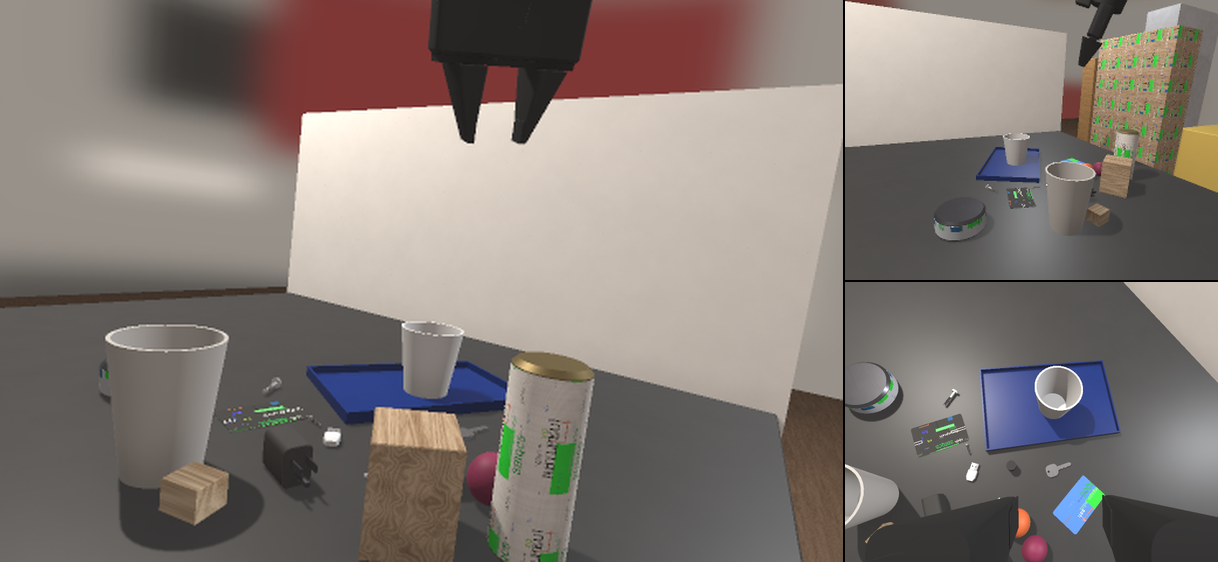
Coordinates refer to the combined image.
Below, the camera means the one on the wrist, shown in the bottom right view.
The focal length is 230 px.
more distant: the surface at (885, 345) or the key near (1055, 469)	the surface at (885, 345)
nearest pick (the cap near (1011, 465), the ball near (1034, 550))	the ball
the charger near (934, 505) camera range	0.361 metres
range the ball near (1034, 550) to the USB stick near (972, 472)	0.159 metres
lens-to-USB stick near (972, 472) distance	0.401 metres
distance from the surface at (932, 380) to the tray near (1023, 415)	0.187 metres
